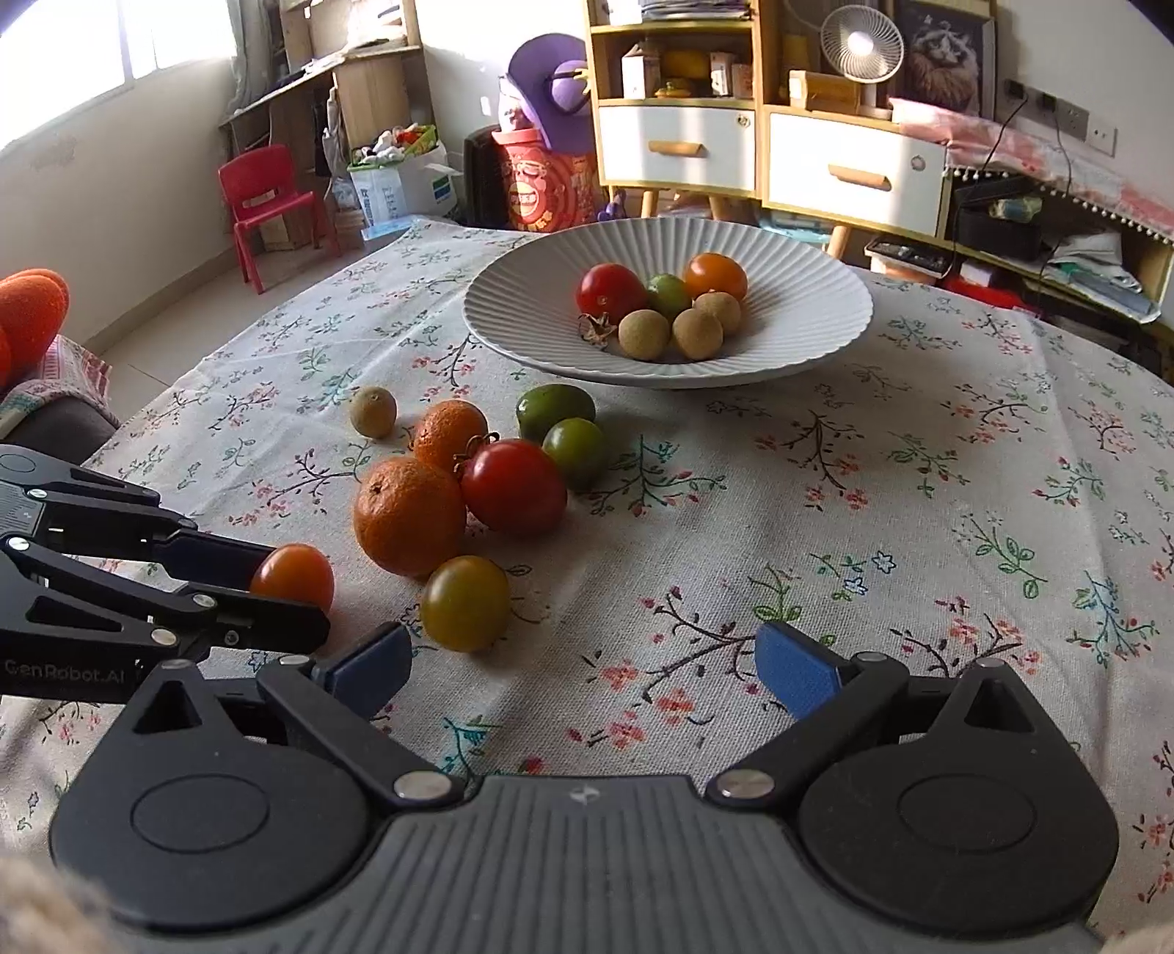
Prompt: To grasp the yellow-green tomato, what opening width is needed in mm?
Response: ~28 millimetres.

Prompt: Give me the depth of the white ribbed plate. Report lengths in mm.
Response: ~249 millimetres.

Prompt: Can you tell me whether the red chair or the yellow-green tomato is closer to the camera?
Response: The yellow-green tomato.

